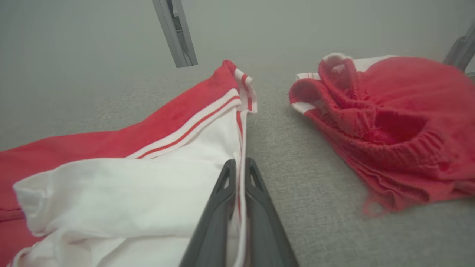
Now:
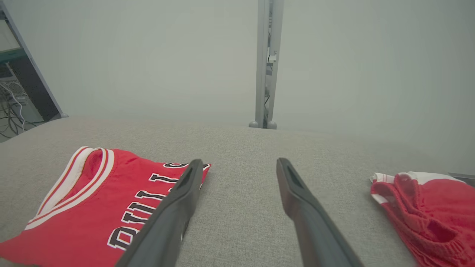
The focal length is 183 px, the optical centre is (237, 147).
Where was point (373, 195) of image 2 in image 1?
[294, 104]
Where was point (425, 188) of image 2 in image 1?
[367, 74]
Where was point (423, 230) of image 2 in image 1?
[369, 130]
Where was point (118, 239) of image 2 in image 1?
out of view
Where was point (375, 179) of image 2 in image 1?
[299, 84]
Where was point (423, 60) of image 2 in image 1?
out of view
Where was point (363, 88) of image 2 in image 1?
out of view
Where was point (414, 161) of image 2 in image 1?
[353, 57]
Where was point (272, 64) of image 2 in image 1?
out of view
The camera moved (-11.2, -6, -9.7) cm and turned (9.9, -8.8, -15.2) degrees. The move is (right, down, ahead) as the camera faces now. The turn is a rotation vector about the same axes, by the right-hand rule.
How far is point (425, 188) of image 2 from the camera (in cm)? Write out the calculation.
In image 1: (367, 74)
Lens distortion: too large to triangulate
Depth ≈ 24.6 cm
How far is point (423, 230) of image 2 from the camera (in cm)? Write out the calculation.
In image 1: (369, 130)
Lens distortion: too large to triangulate
Depth ≈ 19.0 cm
